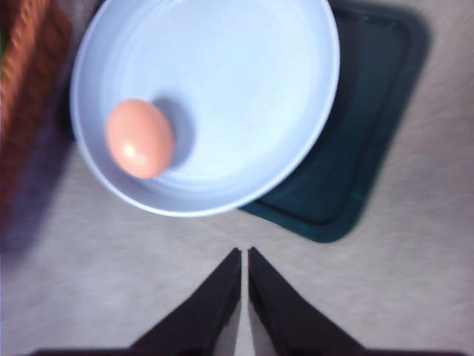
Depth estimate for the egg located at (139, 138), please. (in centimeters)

22.8cm.

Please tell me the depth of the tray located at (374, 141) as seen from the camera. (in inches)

8.6in.

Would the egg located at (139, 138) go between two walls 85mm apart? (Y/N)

Y.

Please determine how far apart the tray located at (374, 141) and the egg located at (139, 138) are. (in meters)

0.156m.

